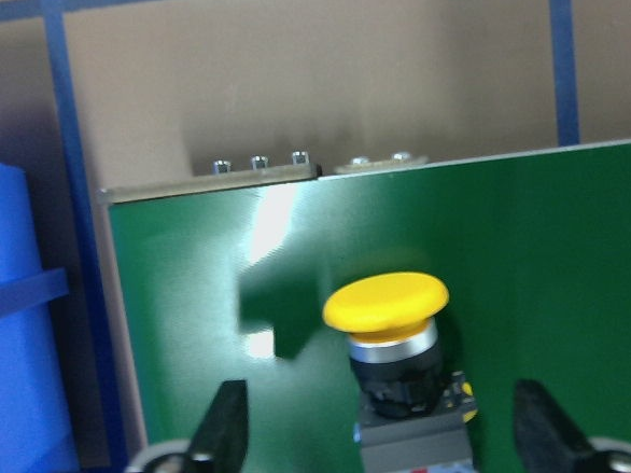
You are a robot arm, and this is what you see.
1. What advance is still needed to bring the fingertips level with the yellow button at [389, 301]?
6 mm in the pointing direction.
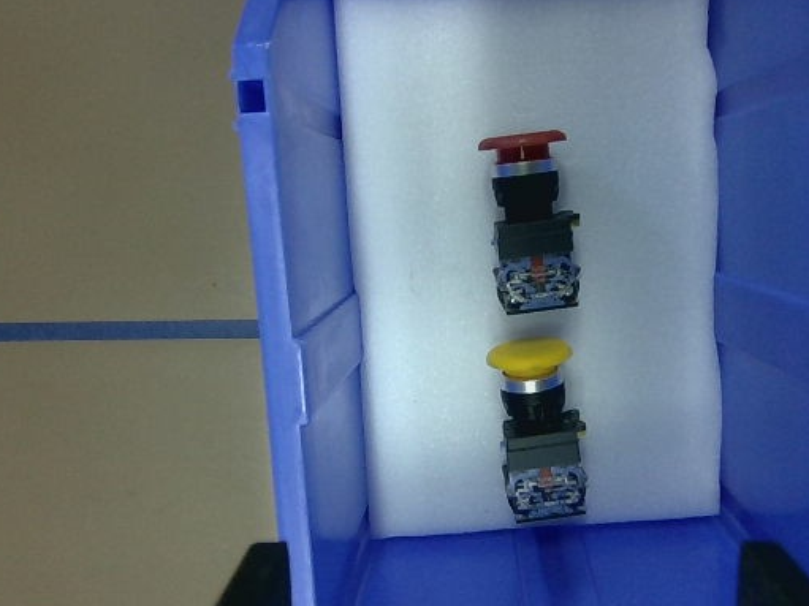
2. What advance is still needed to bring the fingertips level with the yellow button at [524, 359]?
170 mm in the pointing direction.
